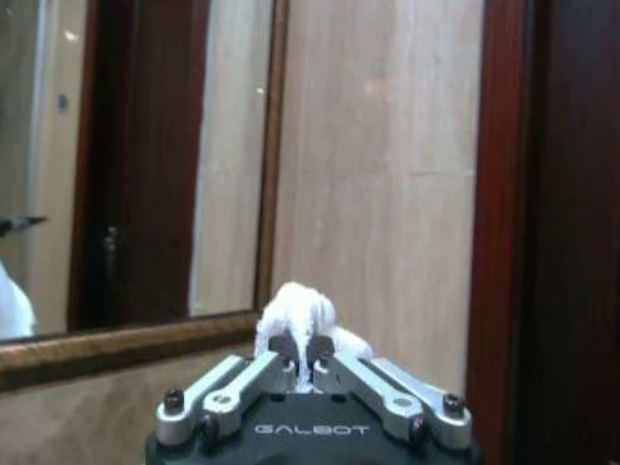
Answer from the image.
How far into the scene is the spot at pixel <437, 47>, counting from the camera, in centimetres? 77.8 centimetres
Work out how far the spot at pixel <381, 302> is from the camera's viewpoint. (in centimetres) 81.5 centimetres
How far does the camera sit from the spot at pixel <10, 395>, in centimetres? 50.1 centimetres
How far is the spot at pixel <162, 151> from me, looking through this camera, in centimetres? 140.4 centimetres
I need the actual distance from the spot at pixel <162, 151> to the spot at pixel <318, 431>, not the on-screen one. (in centimetres) 140.2 centimetres
